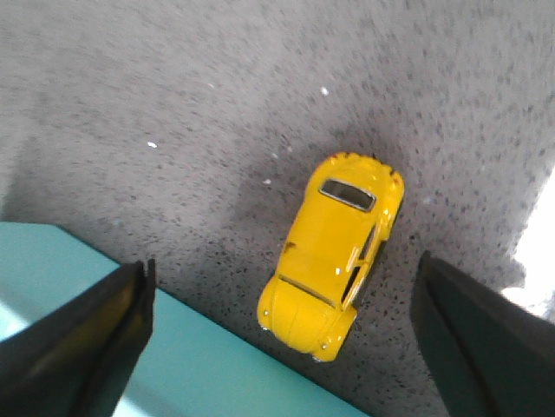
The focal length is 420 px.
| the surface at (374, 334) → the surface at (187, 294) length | 11.3 cm |
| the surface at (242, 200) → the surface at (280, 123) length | 5.0 cm |
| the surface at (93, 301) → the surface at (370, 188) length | 14.4 cm |
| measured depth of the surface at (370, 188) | 20.1 cm |
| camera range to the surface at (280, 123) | 24.6 cm |
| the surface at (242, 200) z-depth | 25.2 cm |
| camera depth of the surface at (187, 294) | 26.1 cm |
